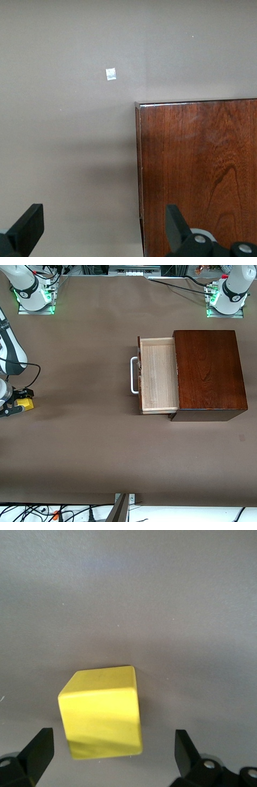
What distance is the box near (212, 176) from the camera at in meters?

0.371

In this picture, how far from the camera is point (203, 109) in meters?

0.353

What distance is point (127, 85) from the camera at in meters?

0.550

